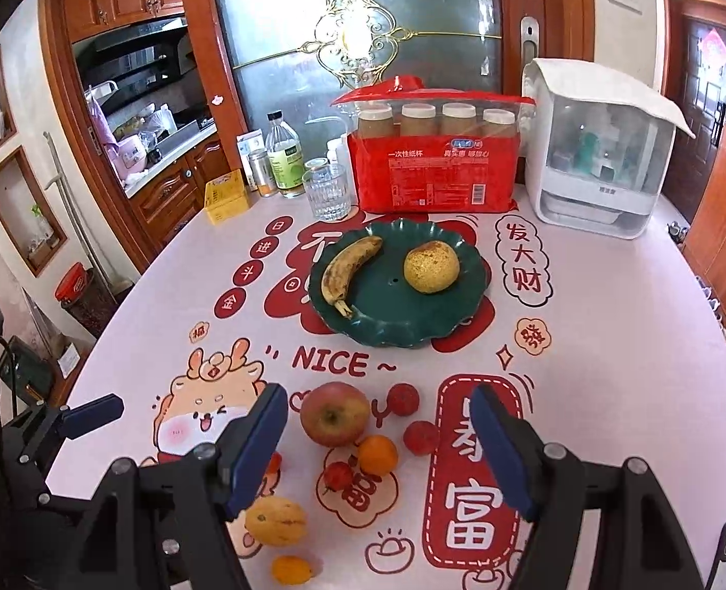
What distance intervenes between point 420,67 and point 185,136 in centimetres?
145.1

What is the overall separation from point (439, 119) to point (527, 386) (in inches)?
15.66

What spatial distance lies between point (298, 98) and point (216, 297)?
18.39 inches

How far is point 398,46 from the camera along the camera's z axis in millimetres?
466

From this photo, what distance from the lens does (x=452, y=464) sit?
9.96 inches

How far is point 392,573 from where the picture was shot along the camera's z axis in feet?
0.621

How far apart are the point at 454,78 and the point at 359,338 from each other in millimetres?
534

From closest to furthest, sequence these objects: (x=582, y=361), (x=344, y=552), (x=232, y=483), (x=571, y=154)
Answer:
(x=232, y=483), (x=344, y=552), (x=582, y=361), (x=571, y=154)

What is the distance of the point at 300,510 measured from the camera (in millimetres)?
217

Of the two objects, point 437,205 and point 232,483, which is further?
point 437,205

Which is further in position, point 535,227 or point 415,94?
point 535,227

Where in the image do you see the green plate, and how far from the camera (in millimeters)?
[397,322], 372 millimeters

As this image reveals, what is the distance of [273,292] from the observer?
44.8cm

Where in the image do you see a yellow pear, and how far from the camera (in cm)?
[431,266], 35.9 cm

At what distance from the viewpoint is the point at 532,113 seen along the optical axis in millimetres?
393

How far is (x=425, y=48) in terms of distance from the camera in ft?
1.506

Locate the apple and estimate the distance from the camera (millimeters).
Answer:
(334,413), 257 millimeters

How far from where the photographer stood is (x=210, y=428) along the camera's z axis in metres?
0.310

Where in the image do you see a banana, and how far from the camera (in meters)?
(349, 272), 0.408 meters

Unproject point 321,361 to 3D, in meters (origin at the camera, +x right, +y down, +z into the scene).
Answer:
(-0.048, 0.078, 0.356)

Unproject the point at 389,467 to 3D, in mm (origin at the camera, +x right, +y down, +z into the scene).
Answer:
(22, 150, 242)
